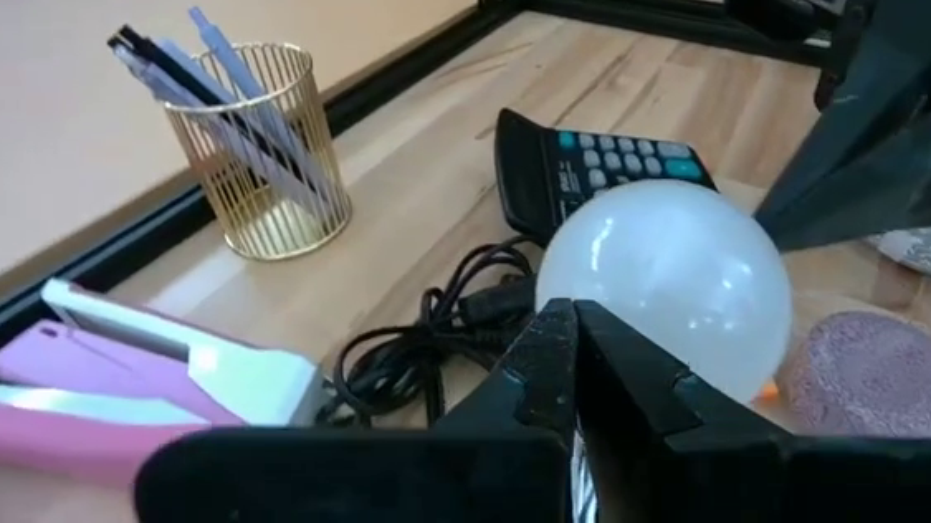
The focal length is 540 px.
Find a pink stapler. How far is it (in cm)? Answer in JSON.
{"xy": [114, 379], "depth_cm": 21.7}
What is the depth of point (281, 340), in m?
0.267
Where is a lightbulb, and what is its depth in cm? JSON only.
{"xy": [658, 252], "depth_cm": 12.3}
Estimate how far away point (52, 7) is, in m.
0.655
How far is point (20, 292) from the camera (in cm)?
26.4
